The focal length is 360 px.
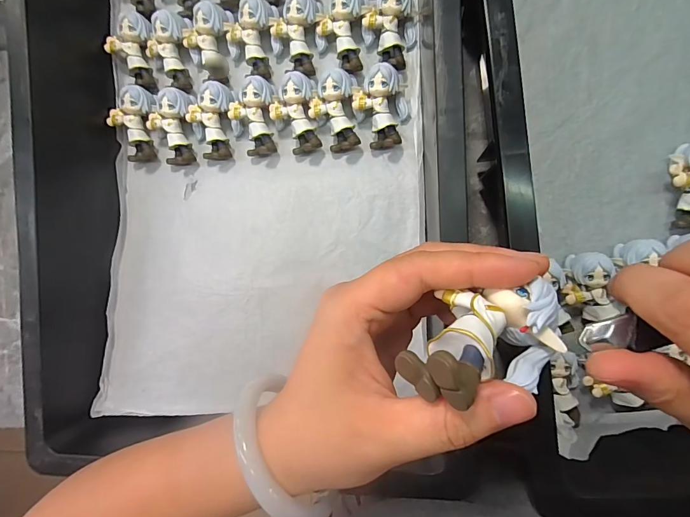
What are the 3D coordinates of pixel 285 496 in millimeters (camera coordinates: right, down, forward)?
(-24, 95, 145)

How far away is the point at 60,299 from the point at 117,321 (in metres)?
0.051

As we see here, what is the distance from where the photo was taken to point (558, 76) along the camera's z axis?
279 millimetres

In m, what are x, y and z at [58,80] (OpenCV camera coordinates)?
(-0.239, -0.149, 0.301)

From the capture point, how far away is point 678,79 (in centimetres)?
26.7

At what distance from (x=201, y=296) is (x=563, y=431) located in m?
0.299

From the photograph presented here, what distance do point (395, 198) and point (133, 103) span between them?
23.7cm

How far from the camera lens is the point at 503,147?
0.207 meters

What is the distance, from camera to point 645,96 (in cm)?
27.0

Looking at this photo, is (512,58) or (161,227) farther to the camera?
(161,227)

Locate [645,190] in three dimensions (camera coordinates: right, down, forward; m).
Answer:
(0.233, -0.053, 0.273)

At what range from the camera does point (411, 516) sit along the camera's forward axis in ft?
0.677

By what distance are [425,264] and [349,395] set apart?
0.173 feet

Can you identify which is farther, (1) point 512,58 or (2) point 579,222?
(2) point 579,222

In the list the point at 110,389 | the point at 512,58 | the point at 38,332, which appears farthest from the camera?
the point at 110,389

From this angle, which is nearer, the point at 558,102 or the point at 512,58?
the point at 512,58

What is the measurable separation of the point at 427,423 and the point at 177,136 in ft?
1.002

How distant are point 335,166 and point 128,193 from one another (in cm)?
19.3

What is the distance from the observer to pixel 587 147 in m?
0.280

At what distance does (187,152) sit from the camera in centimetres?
31.2

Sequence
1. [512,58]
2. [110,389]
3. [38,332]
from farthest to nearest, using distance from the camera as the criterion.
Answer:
[110,389] > [38,332] > [512,58]

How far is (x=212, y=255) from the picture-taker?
309 mm

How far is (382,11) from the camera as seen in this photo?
0.277 metres
